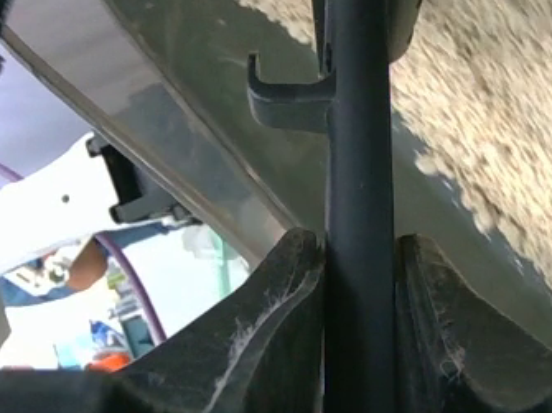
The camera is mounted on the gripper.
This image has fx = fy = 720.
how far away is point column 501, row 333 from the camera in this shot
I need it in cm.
8.6 cm.

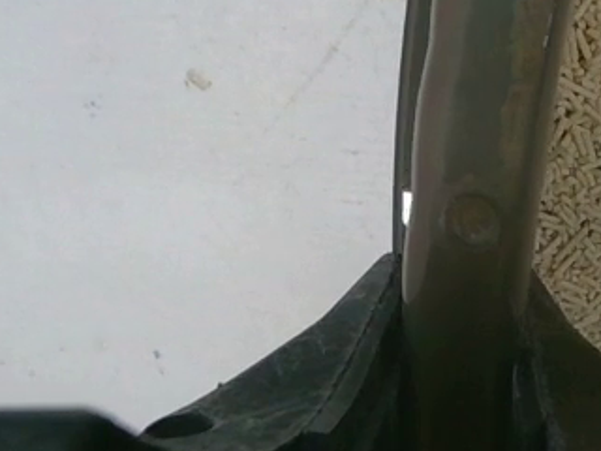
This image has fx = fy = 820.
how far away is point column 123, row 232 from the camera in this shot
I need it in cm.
28.2 cm.

